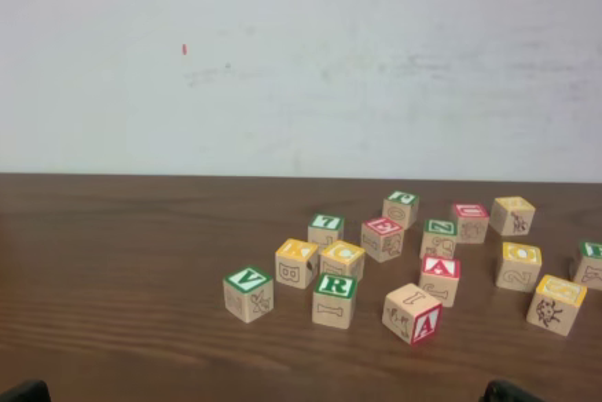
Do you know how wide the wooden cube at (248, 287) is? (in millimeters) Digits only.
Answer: 43
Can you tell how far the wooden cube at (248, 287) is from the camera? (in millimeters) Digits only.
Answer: 354
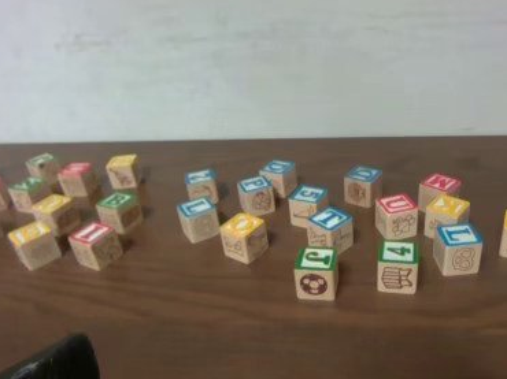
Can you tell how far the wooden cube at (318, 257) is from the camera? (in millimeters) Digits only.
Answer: 347
